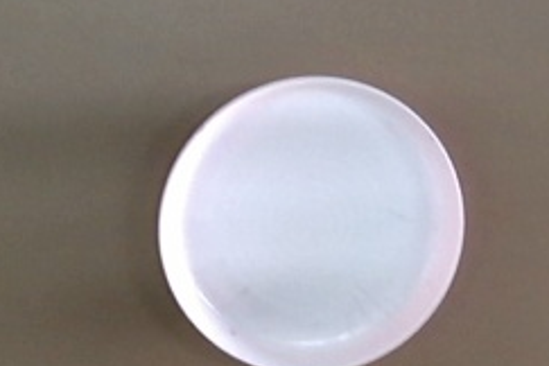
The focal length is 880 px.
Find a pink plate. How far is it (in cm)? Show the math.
Location: (312, 224)
Endpoints: (159, 227), (464, 227)
Size in the image = 464 - 159 = 305 px
Physical size ≈ 18.6 cm
Depth = focal length * physical size / size in the image = 880 * 18.6 / 305 = 53.7 cm
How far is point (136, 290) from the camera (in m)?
0.541
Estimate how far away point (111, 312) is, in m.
0.543
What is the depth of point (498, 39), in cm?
52.6
